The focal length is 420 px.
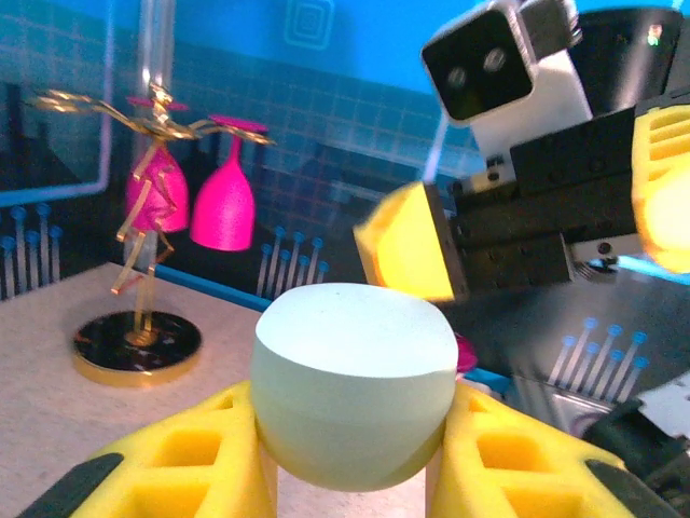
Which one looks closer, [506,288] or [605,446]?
[506,288]

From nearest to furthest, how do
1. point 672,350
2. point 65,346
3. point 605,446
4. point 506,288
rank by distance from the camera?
1. point 506,288
2. point 605,446
3. point 65,346
4. point 672,350

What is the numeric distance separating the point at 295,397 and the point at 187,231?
2.628ft

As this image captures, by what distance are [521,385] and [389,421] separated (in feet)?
2.279

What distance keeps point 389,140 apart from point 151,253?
1.287ft

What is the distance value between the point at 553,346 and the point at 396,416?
70.6 cm

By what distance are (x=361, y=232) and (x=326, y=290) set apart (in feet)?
0.284

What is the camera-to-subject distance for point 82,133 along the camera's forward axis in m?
0.642

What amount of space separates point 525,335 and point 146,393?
0.565 m

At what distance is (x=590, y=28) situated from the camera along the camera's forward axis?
0.733ft

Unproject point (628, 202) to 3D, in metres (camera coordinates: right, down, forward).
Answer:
(0.117, -0.023, 0.172)

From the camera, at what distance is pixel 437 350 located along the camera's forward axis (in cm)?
7.4

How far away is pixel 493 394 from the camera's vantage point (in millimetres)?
662

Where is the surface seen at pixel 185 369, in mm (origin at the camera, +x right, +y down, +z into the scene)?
(-201, 140, 527)

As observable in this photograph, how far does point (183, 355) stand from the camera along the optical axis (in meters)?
0.531

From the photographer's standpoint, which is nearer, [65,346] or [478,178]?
[478,178]

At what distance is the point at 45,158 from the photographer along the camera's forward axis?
0.596 m

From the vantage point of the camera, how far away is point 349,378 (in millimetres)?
63

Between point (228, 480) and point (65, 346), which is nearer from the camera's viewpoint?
point (228, 480)

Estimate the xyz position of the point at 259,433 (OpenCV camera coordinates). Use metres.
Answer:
(-0.015, 0.031, 0.075)

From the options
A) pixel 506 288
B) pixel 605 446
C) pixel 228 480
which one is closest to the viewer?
pixel 228 480

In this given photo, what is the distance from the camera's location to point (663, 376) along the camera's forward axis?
0.647m

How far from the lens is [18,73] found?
53.1 centimetres
